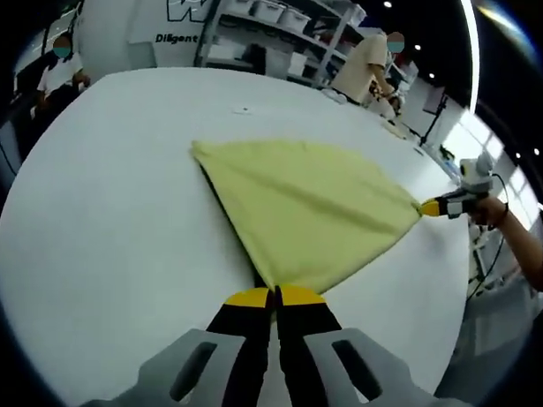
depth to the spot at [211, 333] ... 5.8 cm
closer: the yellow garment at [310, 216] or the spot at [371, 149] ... the yellow garment at [310, 216]
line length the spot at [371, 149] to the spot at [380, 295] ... 44.4 cm
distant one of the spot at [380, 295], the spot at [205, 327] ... the spot at [380, 295]
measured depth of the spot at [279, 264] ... 13.5 cm
